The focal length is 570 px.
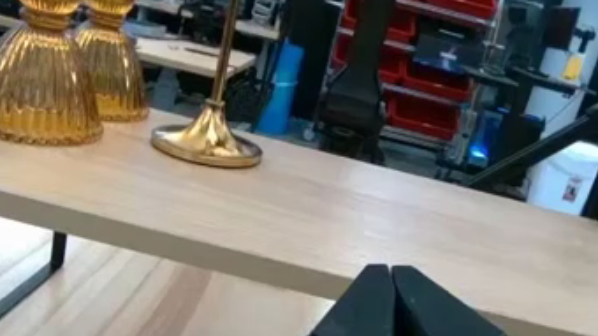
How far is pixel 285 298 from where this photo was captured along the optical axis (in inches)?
19.50

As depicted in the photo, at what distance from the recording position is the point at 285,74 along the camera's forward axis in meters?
4.425

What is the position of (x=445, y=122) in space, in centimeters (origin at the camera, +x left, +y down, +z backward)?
(-114.1, -35.3, -436.6)

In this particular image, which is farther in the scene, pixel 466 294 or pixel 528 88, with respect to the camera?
pixel 528 88

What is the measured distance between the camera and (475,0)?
4025mm

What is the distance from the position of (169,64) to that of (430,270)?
1.927 meters

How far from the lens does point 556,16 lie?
3.701m

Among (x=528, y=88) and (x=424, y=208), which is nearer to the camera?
(x=424, y=208)

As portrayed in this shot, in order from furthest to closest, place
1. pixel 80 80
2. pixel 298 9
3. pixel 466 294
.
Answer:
pixel 298 9, pixel 80 80, pixel 466 294

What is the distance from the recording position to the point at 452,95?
13.956 ft

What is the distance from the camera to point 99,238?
0.770 feet

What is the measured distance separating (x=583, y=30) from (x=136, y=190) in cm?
405.1

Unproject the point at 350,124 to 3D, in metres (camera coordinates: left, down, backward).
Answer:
(-0.066, -0.054, -0.714)

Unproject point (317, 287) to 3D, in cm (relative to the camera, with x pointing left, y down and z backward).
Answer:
(-0.8, 4.9, -22.9)

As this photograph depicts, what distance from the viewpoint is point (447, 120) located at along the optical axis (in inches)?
171.77

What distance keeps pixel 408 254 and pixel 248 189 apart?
9.1 centimetres

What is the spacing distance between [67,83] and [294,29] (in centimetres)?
439.4

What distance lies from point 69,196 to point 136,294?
8.99 inches

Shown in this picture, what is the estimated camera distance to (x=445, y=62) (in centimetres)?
411.7

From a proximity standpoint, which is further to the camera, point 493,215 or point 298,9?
point 298,9

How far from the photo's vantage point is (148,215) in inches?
9.61

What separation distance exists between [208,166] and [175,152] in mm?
20

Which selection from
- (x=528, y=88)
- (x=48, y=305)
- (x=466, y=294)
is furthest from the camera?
(x=528, y=88)
